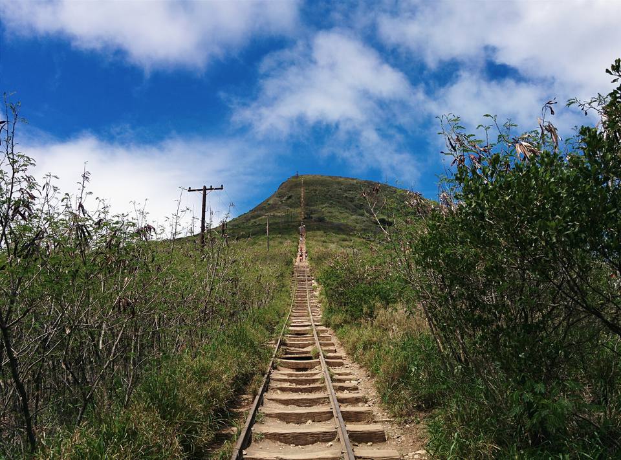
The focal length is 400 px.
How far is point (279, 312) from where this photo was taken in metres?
17.4

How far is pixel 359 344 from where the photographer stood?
10750 mm

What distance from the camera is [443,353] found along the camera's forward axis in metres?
6.23

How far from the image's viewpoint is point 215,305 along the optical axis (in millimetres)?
10219

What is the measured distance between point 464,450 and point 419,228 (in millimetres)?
2876

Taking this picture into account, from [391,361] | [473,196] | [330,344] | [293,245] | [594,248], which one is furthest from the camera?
[293,245]

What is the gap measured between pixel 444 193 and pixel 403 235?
4.79 feet

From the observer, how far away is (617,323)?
4070 millimetres

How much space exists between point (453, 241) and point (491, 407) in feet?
7.19

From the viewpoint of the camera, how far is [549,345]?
4.28 m

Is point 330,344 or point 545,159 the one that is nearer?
point 545,159

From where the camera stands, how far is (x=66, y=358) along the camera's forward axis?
548 cm

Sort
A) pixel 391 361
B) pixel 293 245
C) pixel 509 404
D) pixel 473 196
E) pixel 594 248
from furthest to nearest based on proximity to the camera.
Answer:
pixel 293 245, pixel 391 361, pixel 509 404, pixel 473 196, pixel 594 248

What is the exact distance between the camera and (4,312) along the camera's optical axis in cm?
456

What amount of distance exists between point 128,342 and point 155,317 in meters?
0.78

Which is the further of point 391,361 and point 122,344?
point 391,361

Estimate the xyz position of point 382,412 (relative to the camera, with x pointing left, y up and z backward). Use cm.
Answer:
(-127, -321, -710)

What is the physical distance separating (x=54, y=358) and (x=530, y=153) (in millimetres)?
6263

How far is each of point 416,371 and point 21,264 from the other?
616 centimetres

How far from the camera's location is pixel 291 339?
13.3m

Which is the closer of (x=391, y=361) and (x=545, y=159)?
(x=545, y=159)

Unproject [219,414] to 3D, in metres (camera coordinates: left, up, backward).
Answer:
(1.51, -3.07, -6.71)

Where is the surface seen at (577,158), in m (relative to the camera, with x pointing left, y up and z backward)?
(-2.18, 0.59, -3.29)
